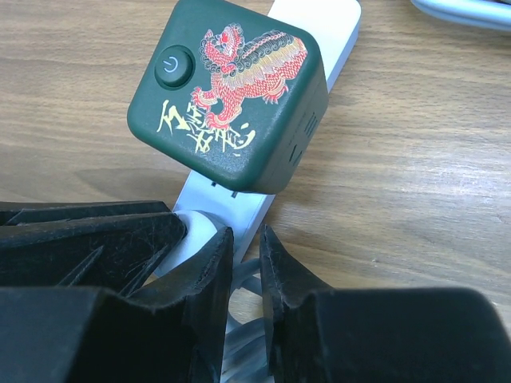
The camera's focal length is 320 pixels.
- the white power strip at pixel (206,207) offset from the fingertips along pointing direction: 2.3 cm
- L/R of the white power strip at pixel (206,207) w.r.t. gripper: left
